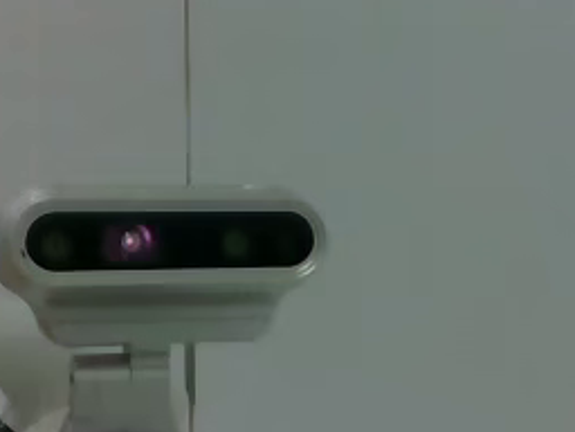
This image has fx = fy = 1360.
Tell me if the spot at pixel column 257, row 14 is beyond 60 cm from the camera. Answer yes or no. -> yes
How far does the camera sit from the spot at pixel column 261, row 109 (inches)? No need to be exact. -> 31 in
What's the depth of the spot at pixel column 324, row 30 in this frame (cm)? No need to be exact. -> 80 cm
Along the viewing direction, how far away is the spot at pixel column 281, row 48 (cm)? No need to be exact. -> 80 cm
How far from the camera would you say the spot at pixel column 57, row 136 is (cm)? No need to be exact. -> 78 cm
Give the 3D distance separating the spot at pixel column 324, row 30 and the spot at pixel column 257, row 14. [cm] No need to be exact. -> 4 cm
